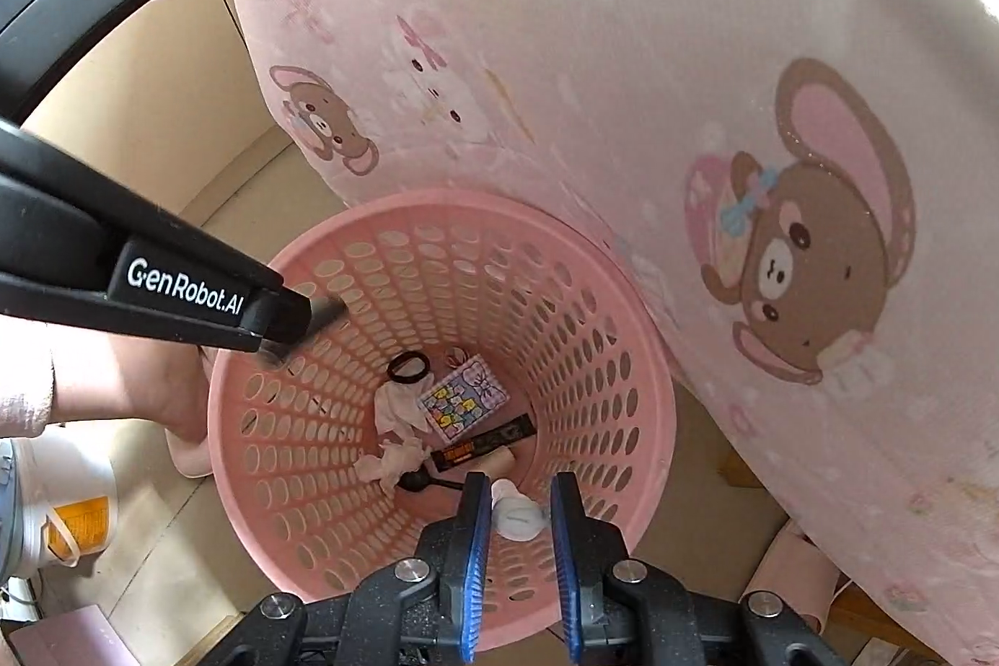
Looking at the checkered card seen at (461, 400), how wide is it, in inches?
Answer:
About 2.9 in
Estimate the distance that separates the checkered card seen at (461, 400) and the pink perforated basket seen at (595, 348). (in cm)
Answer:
About 16.5 cm
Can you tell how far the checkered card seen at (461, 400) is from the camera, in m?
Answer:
About 0.401 m
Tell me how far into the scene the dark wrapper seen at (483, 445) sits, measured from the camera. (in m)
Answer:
About 0.410 m
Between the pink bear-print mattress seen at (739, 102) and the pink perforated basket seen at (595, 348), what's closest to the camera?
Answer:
The pink bear-print mattress
